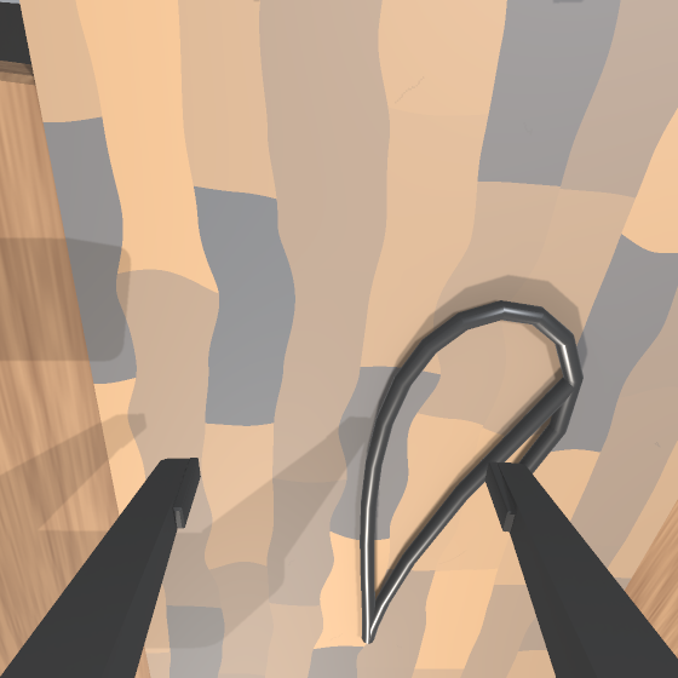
(1) Is the target, the spot at (252, 397), left or right of where the fingers are?
Solution: left
(2) Given the gripper's current pointing direction, how far ahead of the fingertips is the spot at (252, 397)?
Solution: about 0.065 metres
(3) Sideways and up-down adjustment to point the claw at the spot at (21, 628)?
Solution: left by 0.168 metres and down by 0.175 metres
(4) gripper to the spot at (334, 668) move?? left right up down fwd back
Solution: left by 0.003 metres, down by 0.218 metres and forward by 0.072 metres
(5) Tell me the along-axis distance from the gripper's tips to the spot at (21, 628).
Solution: about 0.071 metres
